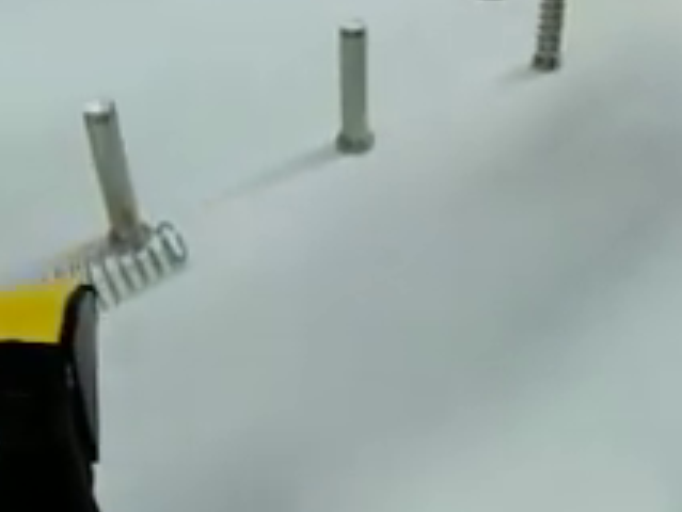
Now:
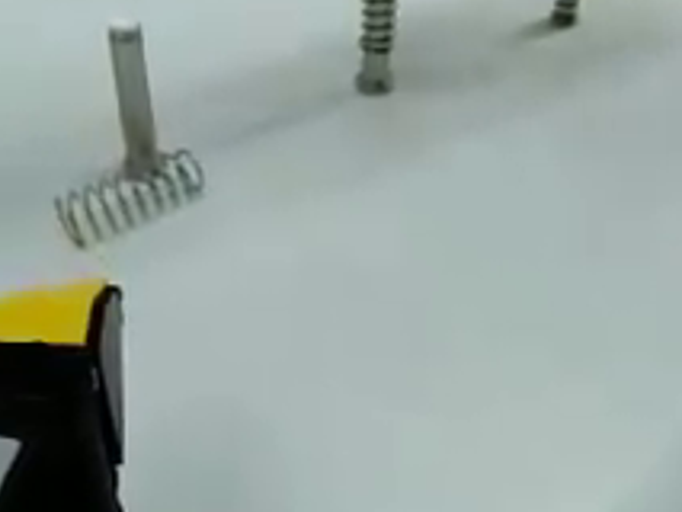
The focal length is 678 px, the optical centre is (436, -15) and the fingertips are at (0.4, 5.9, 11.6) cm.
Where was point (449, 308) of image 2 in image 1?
[435, 367]
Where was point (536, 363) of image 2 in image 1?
[527, 413]
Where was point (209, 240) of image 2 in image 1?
[194, 311]
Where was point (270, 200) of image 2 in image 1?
[257, 263]
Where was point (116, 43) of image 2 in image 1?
[92, 124]
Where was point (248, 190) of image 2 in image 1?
[233, 257]
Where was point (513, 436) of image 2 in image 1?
[505, 487]
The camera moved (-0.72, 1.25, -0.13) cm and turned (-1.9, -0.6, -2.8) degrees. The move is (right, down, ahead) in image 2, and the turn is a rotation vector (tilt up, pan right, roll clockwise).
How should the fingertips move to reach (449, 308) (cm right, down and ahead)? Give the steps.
Match in image 1: (435, 367)
Lens distortion: too large to triangulate
Estimated depth ≈ 18.1 cm
Right of the camera ≈ 0.4 cm
Down from the camera ≈ 9.4 cm
From the fingertips = (right, down, depth) - fingertips = (0.4, 9.4, 18.1) - (0.4, 5.9, 11.6) = (0.0, 3.5, 6.5) cm
Between the fingers? no
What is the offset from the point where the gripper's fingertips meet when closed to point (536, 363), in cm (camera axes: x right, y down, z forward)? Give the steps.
Match in image 1: (527, 413)
Lens distortion: too large to triangulate
Estimated depth ≈ 16.2 cm
Right of the camera ≈ 2.7 cm
Down from the camera ≈ 10.2 cm
From the fingertips = (right, down, depth) - fingertips = (2.7, 10.2, 16.2) - (0.4, 5.9, 11.6) = (2.3, 4.3, 4.6) cm
Between the fingers? no
